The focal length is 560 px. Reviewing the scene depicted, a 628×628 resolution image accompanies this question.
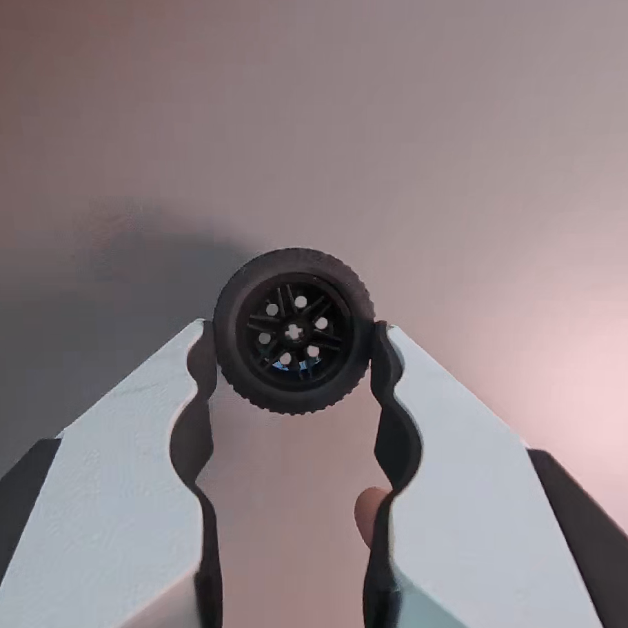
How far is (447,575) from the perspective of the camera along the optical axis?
68 mm

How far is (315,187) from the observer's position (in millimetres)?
188

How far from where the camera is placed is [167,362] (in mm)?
112

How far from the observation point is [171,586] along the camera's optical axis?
65 mm

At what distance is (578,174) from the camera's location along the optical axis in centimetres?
19.2

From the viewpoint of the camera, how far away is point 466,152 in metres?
0.190

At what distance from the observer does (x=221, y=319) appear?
14.0 cm

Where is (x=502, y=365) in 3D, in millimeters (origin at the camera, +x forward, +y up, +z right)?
(194, -19, 65)

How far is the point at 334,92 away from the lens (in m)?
0.186

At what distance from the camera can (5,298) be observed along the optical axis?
0.601ft
